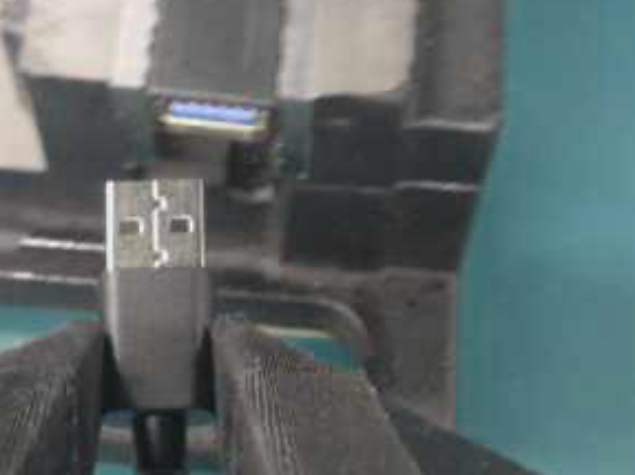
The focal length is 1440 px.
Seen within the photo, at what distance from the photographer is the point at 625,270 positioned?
259 millimetres

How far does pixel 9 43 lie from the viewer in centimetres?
21.7

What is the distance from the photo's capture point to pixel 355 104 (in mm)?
205

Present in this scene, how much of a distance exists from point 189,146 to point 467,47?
0.045 meters

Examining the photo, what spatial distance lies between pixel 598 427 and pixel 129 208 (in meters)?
0.106

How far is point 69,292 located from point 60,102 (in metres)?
0.047

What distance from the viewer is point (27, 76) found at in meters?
0.207

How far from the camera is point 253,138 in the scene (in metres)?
0.214

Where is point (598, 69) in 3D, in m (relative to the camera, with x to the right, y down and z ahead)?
(0.053, -0.032, 0.284)

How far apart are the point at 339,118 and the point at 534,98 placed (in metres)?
0.081

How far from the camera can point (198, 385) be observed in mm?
165

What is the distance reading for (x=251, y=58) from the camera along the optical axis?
0.208 metres

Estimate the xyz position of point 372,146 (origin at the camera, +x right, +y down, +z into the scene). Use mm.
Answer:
(8, -13, 214)

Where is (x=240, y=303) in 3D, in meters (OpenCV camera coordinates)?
(-0.013, 0.011, 0.245)

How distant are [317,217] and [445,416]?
38 millimetres

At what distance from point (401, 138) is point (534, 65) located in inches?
3.14

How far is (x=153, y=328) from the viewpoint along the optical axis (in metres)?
0.166

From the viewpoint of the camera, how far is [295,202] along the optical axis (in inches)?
8.97
